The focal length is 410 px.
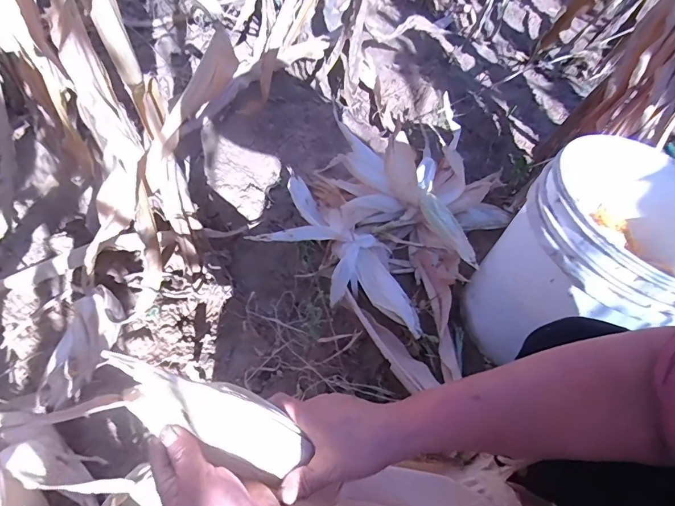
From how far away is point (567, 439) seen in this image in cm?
32.6

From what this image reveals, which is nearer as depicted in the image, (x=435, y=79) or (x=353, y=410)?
(x=353, y=410)

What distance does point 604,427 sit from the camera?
31.9cm

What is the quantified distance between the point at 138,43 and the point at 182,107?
94.0 cm

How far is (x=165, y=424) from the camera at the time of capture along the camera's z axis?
32.9 centimetres

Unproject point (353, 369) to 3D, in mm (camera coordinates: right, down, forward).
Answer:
(33, 240, 844)

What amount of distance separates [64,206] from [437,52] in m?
1.307

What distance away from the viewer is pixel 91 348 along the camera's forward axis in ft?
2.474

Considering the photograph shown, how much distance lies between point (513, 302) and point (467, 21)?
1479 millimetres

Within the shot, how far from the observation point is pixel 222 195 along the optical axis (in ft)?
3.289

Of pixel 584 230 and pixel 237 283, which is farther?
pixel 237 283

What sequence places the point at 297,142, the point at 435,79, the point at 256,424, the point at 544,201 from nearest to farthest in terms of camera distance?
the point at 256,424, the point at 544,201, the point at 297,142, the point at 435,79

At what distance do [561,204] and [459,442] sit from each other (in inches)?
14.92

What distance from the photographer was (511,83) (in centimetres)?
142.1

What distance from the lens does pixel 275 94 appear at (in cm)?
122.2

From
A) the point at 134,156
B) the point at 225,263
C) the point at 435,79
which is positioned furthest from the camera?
the point at 435,79

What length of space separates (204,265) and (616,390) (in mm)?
689

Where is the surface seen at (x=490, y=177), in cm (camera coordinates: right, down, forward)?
(37.8, -18.6, 101.5)

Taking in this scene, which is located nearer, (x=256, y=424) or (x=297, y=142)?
(x=256, y=424)

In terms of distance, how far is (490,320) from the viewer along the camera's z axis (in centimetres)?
77.2

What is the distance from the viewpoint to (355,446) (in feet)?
1.120

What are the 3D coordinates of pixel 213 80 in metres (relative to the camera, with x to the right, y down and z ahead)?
(-0.152, -0.211, 0.502)

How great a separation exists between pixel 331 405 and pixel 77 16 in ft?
1.456
